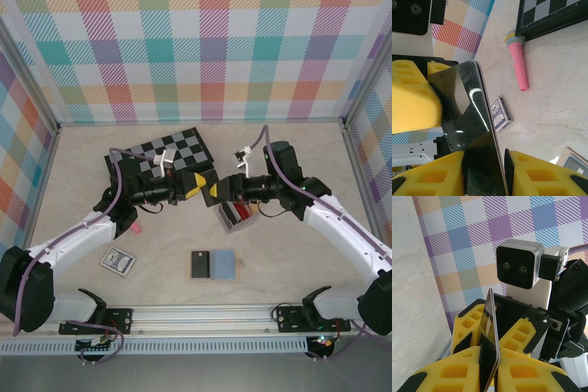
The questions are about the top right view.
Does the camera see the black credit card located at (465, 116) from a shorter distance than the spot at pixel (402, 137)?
Yes
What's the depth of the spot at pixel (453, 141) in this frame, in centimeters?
Around 9.0 centimeters.
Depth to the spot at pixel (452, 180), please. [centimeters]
I'd estimate 6.0 centimeters.
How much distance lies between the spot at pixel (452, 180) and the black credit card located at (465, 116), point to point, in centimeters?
Around 2.8 centimeters, point to point.
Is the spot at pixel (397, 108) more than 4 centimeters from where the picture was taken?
Yes
